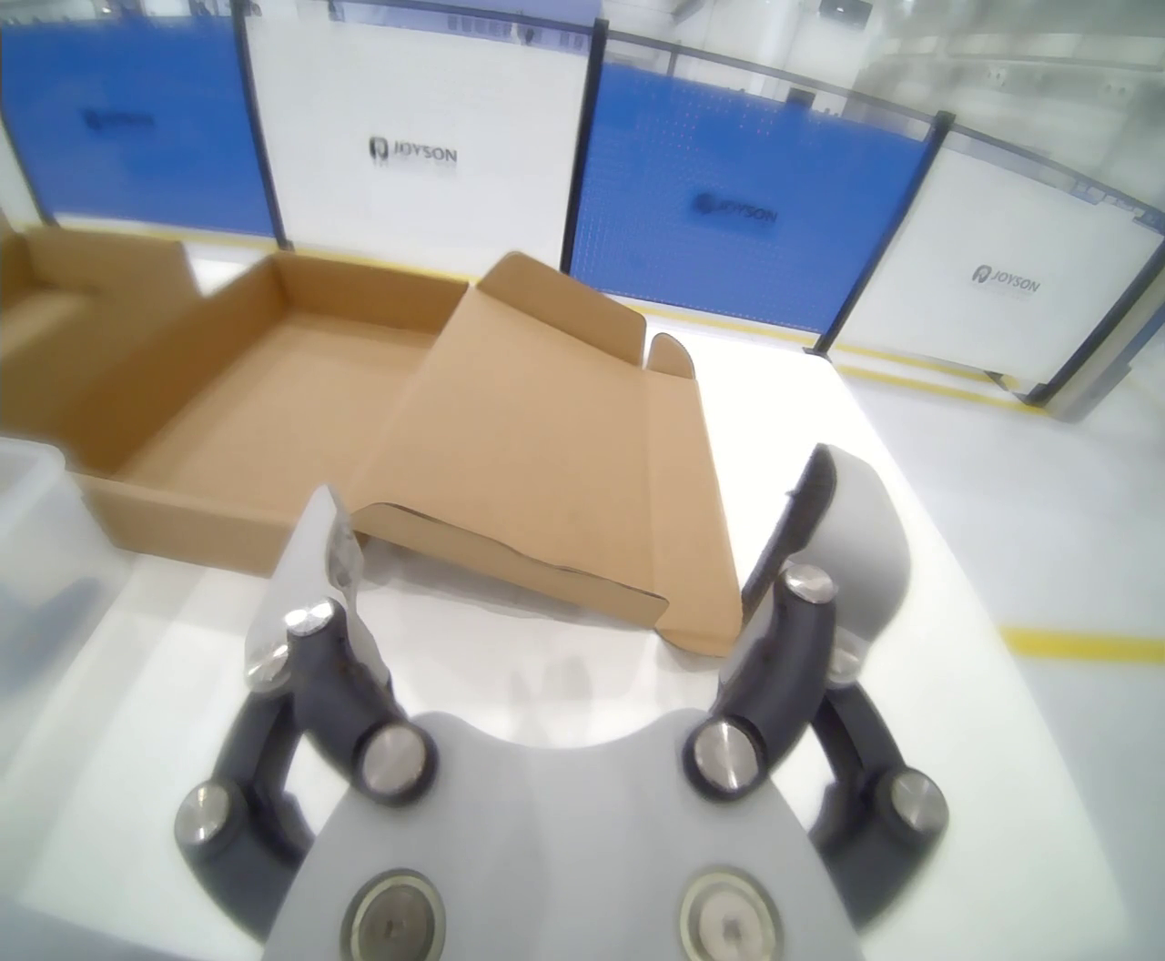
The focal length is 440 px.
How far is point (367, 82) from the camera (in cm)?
174.5
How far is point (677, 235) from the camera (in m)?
2.11
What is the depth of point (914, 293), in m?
2.27
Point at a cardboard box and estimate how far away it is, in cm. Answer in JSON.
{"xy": [520, 445], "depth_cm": 33.5}
